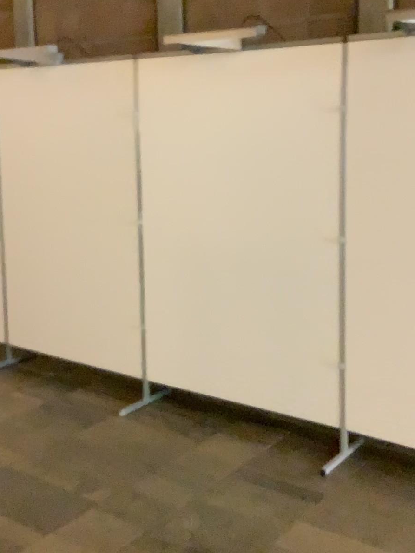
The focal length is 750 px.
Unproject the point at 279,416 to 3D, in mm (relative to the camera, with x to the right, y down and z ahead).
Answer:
(372, 713, 3925)

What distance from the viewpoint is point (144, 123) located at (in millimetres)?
3999

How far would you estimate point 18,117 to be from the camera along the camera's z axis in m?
4.60

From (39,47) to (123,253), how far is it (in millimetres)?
1537

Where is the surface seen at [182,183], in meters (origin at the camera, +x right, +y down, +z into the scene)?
(-0.13, -0.49, 3.92)

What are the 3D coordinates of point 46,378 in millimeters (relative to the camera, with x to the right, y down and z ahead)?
(-984, 619, 4686)

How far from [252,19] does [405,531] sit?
248 cm

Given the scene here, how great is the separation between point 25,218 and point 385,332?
8.02 ft

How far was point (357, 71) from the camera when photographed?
3245 mm

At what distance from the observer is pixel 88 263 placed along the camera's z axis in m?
4.46

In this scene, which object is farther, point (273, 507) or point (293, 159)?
point (293, 159)

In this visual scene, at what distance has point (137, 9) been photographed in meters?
4.21

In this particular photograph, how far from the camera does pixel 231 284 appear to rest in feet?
12.6

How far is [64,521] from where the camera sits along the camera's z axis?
311 cm

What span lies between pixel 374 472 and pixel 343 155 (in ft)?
4.72

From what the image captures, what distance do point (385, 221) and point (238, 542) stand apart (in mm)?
1447

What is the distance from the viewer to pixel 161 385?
14.2 ft

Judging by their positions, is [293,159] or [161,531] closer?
[161,531]

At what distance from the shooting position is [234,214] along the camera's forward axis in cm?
376

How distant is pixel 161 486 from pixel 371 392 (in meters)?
1.03
